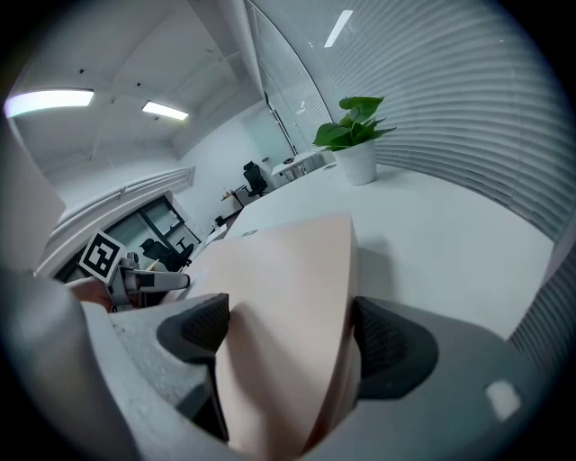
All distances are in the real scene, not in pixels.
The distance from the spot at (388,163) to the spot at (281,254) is 0.671 meters.
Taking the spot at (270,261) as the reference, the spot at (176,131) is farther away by 2.791 meters.
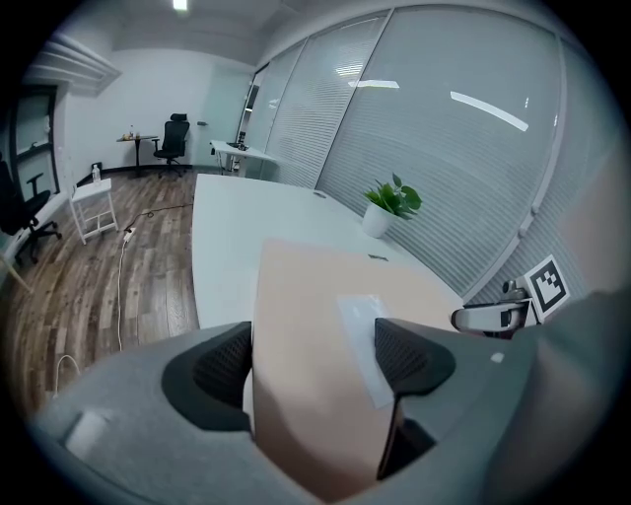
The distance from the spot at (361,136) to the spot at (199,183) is 0.844 meters.
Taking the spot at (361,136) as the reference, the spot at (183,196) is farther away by 0.925 meters.
